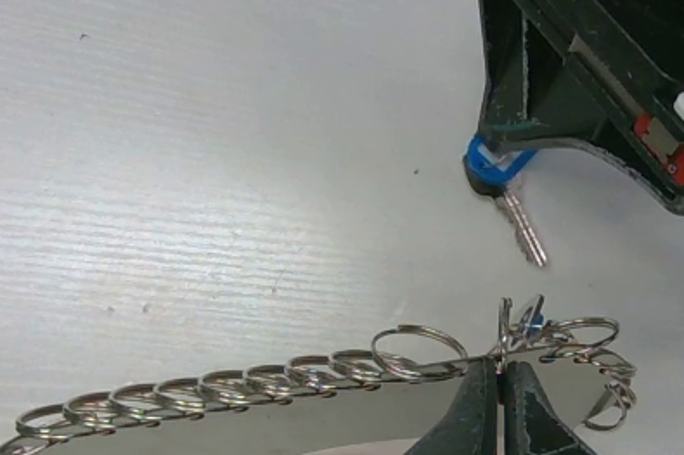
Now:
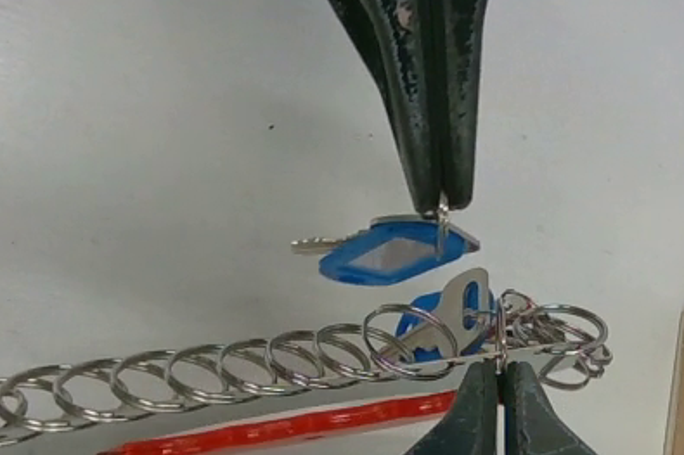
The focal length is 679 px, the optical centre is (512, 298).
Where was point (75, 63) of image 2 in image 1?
[257, 148]
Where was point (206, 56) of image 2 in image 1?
[359, 122]
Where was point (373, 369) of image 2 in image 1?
moved
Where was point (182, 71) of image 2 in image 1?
[340, 139]
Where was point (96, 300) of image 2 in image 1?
[283, 341]
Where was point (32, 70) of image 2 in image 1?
[226, 160]
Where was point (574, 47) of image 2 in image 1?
out of view
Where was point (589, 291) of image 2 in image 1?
out of view
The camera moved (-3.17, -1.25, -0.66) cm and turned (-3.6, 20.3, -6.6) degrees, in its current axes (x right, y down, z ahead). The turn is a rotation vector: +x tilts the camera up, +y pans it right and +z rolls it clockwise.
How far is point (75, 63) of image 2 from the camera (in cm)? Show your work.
In image 1: (257, 148)
Lens distortion: small
Corrected for the turn = (257, 148) rotated by (3.6, -20.3, 6.6) degrees = (-55, 9)
Disparity in x = -55 − 75 = -130 px
Pixels from centre = -55 − 512 = -567 px
Depth = (focal length × move right − pixels from centre × move ahead) ÷ disparity = (679 × (-3.17) − (-567) × (-0.66)) ÷ (-130) = (-2152.43 − 374.22) ÷ (-130) = -2526.65 ÷ (-130) = 19.4 cm
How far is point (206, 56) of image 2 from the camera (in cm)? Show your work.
In image 1: (359, 122)
Lens distortion: small
Corrected for the turn = (359, 122) rotated by (3.6, -20.3, 6.6) degrees = (95, 8)
Disparity in x = 95 − 206 = -111 px
Pixels from centre = 95 − 512 = -417 px
Depth = (focal length × move right − pixels from centre × move ahead) ÷ disparity = (679 × (-3.17) − (-417) × (-0.66)) ÷ (-111) = (-2152.43 − 275.22) ÷ (-111) = -2427.65 ÷ (-111) = 21.9 cm
